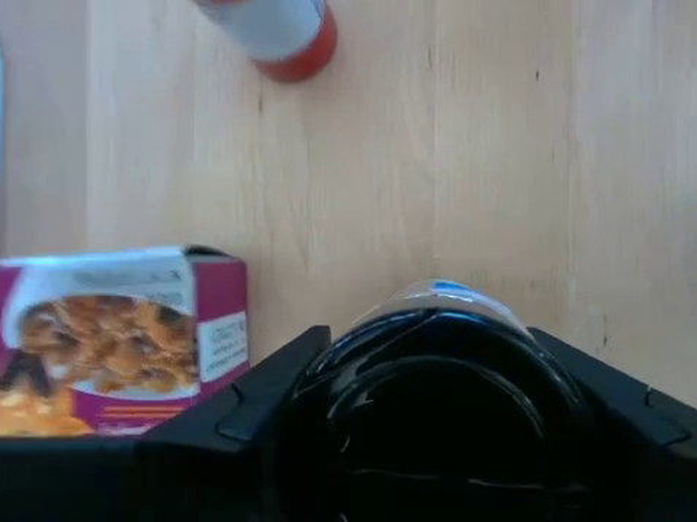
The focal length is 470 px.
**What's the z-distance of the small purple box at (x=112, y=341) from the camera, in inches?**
5.9 inches

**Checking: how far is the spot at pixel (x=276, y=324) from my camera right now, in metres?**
0.182 metres

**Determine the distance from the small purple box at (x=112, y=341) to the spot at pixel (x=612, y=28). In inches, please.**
7.7 inches

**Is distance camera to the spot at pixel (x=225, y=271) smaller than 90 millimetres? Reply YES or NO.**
NO

